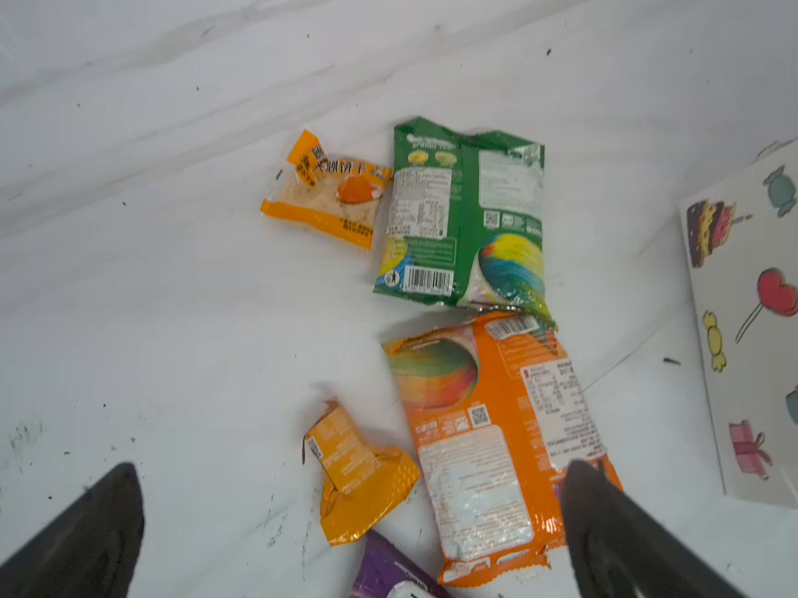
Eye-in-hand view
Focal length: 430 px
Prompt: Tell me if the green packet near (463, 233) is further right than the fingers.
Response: yes

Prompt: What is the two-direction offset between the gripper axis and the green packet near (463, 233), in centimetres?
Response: right 9 cm, down 5 cm

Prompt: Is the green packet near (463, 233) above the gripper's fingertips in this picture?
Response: yes

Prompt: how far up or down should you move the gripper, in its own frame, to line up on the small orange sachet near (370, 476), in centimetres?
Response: down 16 cm

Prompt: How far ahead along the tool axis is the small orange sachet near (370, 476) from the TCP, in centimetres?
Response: approx. 12 cm

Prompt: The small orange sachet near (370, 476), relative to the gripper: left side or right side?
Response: right

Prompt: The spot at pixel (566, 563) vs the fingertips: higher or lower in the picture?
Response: lower

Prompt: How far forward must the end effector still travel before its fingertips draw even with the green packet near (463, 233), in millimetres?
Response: approx. 236 mm

